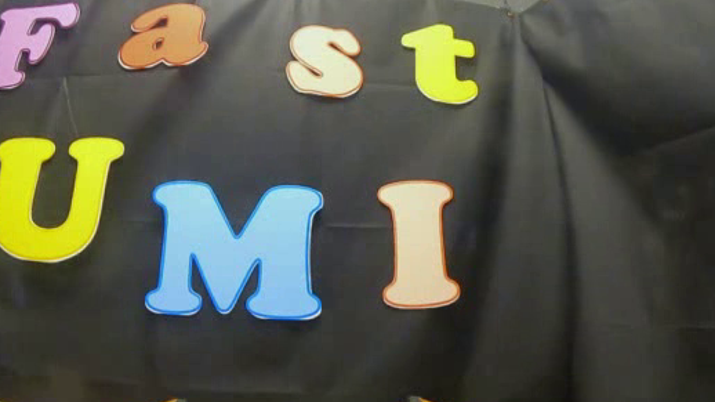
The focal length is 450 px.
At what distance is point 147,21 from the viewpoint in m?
1.024

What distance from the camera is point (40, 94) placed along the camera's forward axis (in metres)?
0.884

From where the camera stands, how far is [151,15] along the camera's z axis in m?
1.033

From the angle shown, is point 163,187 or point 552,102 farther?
point 552,102

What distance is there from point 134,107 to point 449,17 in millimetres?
910

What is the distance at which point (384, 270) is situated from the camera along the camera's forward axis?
914 mm

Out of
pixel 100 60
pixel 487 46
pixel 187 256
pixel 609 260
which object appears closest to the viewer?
pixel 609 260

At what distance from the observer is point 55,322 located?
746 mm

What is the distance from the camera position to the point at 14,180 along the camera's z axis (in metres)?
0.796

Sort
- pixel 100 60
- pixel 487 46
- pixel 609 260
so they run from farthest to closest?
pixel 487 46
pixel 100 60
pixel 609 260

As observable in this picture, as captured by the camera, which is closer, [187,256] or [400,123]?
[187,256]

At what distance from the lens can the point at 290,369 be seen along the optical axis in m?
0.826

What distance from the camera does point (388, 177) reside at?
0.977 m

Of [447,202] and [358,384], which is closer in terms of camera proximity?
[358,384]

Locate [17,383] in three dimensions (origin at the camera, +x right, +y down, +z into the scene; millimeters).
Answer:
(-741, 456, 685)

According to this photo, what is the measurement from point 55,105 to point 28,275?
478 millimetres

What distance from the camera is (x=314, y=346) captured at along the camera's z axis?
848 mm

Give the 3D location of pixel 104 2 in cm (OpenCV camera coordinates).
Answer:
(-70.3, -66.8, 100.5)

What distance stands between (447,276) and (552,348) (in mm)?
296

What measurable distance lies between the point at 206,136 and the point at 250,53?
0.943 feet

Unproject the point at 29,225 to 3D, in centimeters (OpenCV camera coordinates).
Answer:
(-71.6, 5.4, 77.9)

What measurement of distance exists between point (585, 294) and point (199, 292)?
77.3 cm

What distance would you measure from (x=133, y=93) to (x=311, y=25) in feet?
1.679
